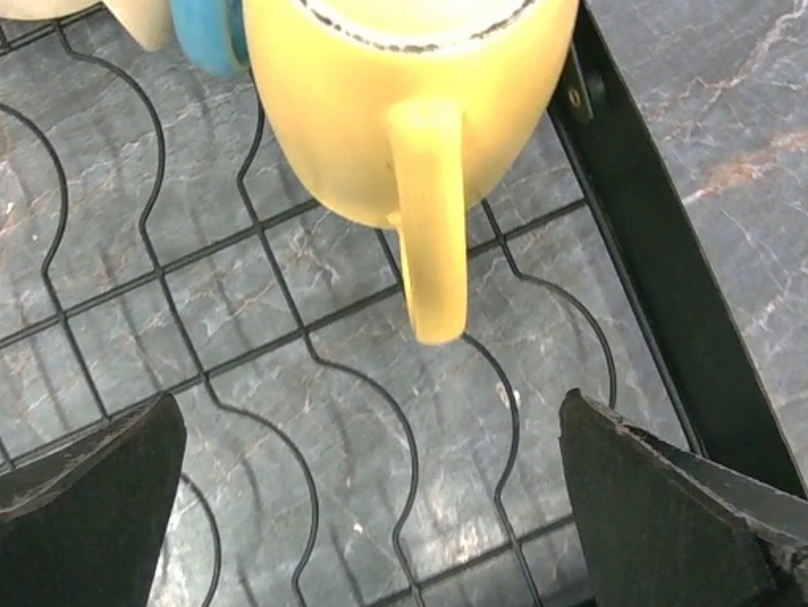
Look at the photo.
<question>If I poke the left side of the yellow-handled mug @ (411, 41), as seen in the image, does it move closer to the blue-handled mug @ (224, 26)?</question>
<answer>no</answer>
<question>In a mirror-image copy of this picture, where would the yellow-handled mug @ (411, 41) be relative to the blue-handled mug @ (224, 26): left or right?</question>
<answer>left</answer>
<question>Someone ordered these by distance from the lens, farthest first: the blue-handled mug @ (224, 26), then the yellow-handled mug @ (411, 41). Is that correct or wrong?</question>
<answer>correct</answer>
